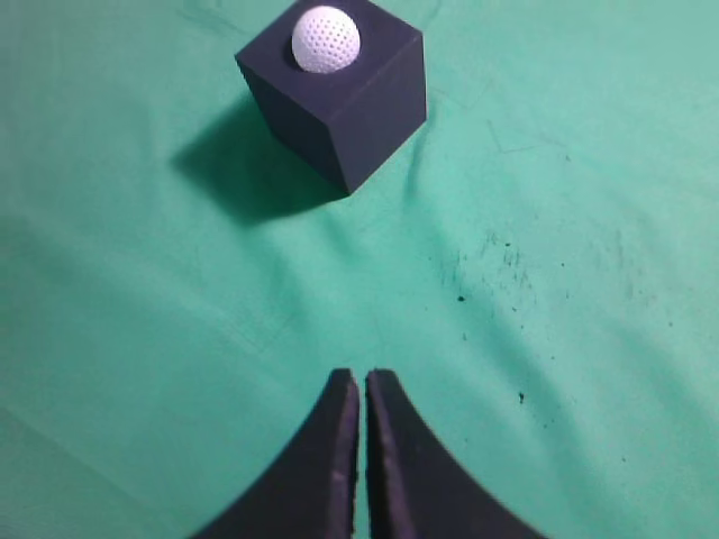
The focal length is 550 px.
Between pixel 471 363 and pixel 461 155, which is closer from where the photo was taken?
pixel 471 363

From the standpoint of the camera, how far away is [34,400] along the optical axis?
350mm

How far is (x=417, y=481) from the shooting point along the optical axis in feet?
0.25

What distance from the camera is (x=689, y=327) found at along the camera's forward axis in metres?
0.31

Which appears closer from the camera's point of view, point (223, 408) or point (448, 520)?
point (448, 520)

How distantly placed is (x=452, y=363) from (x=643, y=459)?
0.354ft

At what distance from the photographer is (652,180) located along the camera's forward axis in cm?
35.2

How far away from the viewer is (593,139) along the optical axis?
0.37m

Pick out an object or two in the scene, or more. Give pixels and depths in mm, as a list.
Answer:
- ball (326, 39): 314 mm
- cube (337, 96): 312 mm

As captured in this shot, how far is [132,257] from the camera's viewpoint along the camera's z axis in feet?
1.26

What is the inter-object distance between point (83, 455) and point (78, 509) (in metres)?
0.03

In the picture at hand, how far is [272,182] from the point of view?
39.2 centimetres

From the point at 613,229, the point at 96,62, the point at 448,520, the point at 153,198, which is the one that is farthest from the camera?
the point at 96,62

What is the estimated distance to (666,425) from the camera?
0.29 metres

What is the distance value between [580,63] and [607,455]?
0.869 ft

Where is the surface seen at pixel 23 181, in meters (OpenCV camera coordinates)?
(-0.260, -0.052, 0.426)

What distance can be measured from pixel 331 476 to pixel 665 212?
1.088ft

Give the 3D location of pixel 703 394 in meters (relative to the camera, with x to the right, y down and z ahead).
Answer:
(0.182, 0.078, 0.296)
